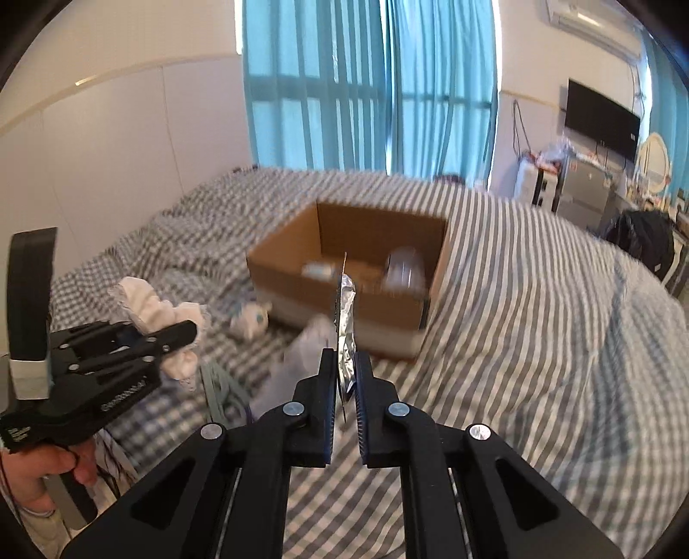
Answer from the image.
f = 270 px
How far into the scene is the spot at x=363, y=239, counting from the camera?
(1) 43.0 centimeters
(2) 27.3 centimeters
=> (1)
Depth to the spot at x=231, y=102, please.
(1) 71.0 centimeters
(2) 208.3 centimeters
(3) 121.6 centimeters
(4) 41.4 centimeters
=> (1)
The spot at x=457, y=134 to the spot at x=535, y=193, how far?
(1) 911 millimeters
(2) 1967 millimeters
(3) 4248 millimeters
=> (1)
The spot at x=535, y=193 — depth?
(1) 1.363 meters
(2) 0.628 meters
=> (1)
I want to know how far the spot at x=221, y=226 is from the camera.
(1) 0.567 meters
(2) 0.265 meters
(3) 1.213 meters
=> (1)
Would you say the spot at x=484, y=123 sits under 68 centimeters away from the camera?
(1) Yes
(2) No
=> (2)
